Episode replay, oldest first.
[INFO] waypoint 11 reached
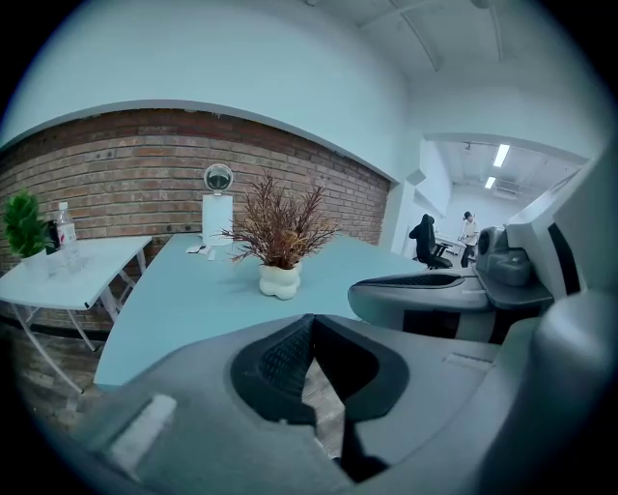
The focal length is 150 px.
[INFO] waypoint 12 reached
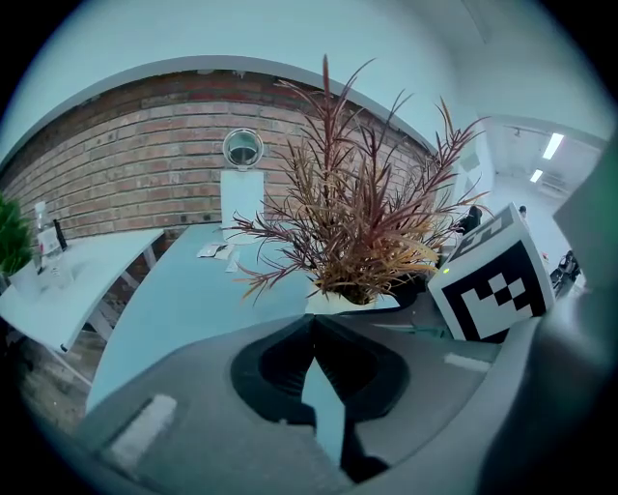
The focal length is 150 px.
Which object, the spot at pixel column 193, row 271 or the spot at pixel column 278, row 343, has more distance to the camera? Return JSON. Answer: {"value": "spot at pixel column 193, row 271"}
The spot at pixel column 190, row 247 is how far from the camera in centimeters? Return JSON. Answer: {"value_cm": 35.6}
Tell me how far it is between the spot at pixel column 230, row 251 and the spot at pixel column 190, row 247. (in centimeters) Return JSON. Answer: {"value_cm": 13.7}
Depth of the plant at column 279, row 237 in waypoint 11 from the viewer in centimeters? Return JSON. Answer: {"value_cm": 25.8}
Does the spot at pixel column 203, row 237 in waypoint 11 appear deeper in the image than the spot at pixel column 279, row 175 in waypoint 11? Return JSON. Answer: {"value": false}
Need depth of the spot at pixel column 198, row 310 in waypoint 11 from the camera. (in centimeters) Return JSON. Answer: {"value_cm": 23.1}
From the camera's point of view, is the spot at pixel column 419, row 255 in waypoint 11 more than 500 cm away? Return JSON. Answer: {"value": false}
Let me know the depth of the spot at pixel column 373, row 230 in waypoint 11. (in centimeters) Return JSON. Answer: {"value_cm": 166.6}
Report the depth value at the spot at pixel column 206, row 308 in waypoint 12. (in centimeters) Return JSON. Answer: {"value_cm": 19.4}
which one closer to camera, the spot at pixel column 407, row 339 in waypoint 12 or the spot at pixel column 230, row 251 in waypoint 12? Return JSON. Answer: {"value": "spot at pixel column 407, row 339 in waypoint 12"}
